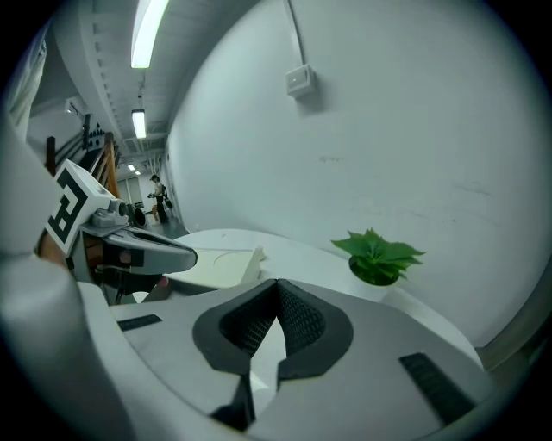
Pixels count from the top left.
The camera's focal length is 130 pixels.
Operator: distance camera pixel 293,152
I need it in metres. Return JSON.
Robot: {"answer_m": 0.432}
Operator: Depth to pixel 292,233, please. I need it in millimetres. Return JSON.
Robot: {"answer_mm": 543}
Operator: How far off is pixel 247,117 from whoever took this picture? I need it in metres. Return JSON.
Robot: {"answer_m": 0.519}
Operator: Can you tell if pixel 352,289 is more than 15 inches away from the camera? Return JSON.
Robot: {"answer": false}
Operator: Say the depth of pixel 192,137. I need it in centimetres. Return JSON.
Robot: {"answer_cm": 105.1}
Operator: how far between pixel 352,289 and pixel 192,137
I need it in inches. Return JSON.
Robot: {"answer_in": 63.3}
